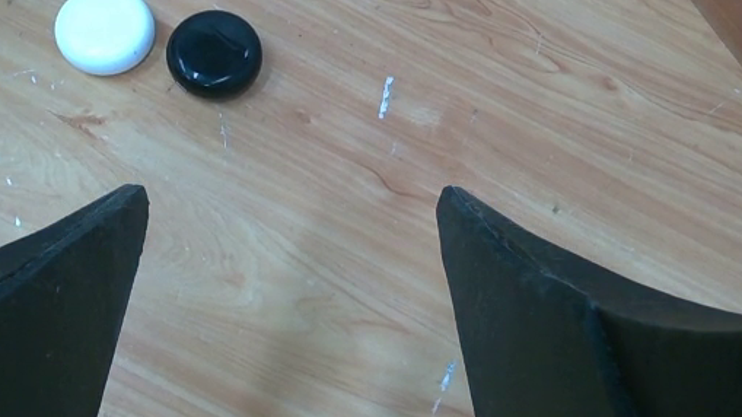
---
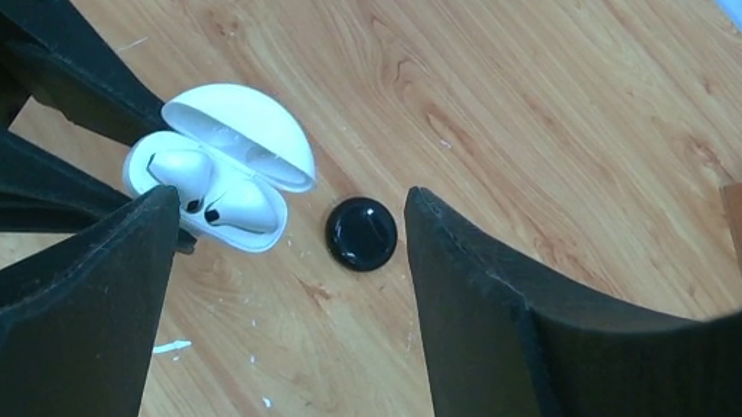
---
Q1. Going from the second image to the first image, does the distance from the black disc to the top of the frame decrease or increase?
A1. decrease

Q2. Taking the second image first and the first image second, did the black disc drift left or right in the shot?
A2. left

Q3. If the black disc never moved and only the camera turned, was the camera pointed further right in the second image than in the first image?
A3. no

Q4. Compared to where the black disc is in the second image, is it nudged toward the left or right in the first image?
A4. left

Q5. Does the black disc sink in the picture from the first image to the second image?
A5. yes

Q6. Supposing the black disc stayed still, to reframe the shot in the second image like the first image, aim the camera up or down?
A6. down

